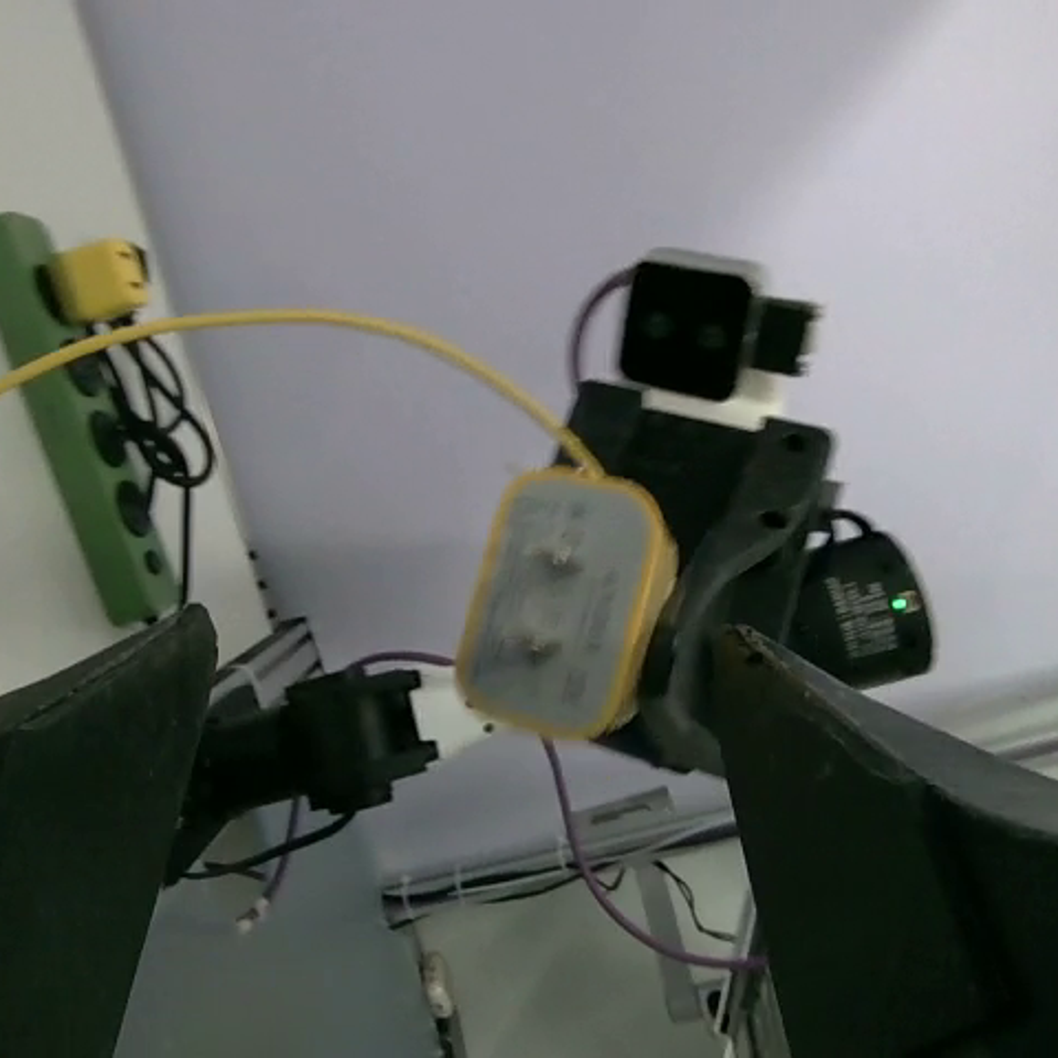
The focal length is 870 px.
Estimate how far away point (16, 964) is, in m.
0.089
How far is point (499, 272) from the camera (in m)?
0.819
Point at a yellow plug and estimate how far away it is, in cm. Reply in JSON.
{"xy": [95, 276], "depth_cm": 50.2}
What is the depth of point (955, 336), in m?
0.807
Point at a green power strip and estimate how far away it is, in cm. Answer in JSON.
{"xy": [7, 243], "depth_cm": 48.6}
